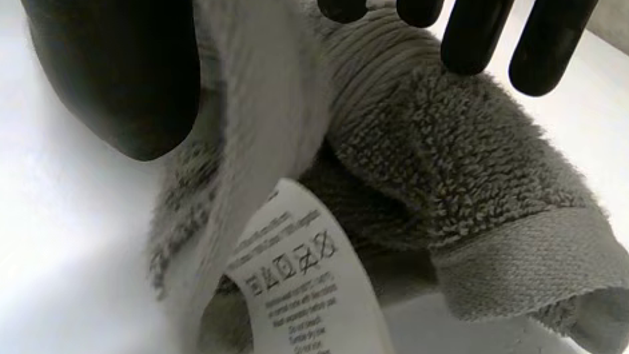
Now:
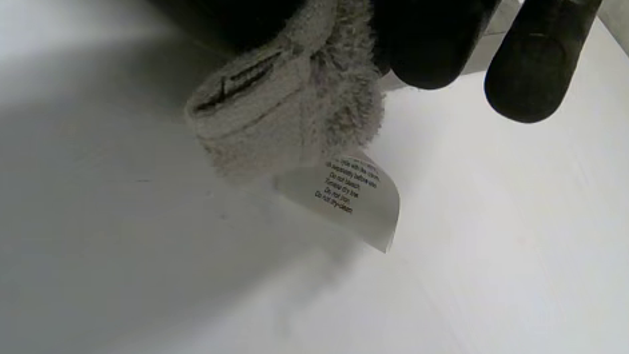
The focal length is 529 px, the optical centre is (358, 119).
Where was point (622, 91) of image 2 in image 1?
out of view
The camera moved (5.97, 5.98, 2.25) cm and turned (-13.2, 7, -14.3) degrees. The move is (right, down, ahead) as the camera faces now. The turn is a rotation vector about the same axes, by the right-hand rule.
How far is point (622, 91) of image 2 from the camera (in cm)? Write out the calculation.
In image 1: out of view, so can't triangulate
Estimated depth ~ 53.7 cm
